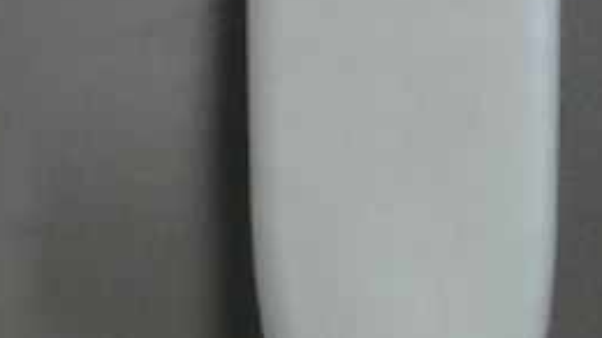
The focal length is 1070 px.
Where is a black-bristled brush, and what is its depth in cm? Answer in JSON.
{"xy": [408, 135], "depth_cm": 12.1}
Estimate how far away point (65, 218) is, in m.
0.213
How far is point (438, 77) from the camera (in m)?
0.121
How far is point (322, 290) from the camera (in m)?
0.121
